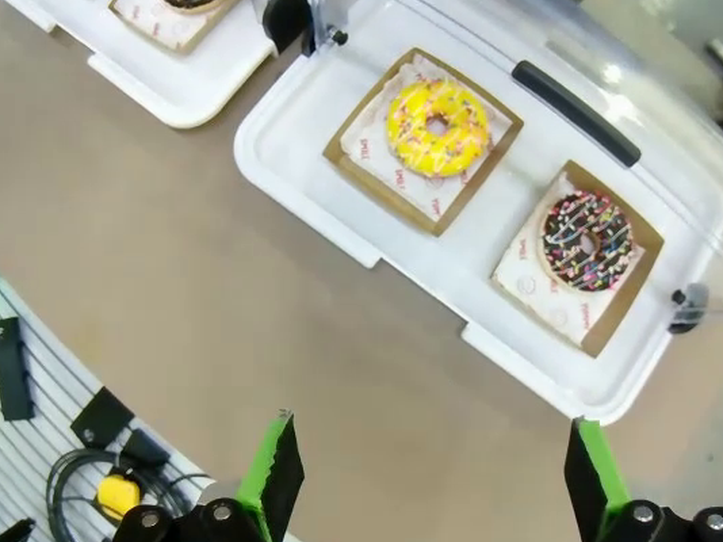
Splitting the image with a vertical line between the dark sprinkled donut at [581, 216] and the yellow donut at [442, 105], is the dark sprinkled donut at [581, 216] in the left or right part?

right

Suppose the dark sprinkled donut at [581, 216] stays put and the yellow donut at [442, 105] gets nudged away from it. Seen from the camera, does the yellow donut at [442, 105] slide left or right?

left

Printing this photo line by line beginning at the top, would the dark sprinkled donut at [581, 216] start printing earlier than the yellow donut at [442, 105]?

no

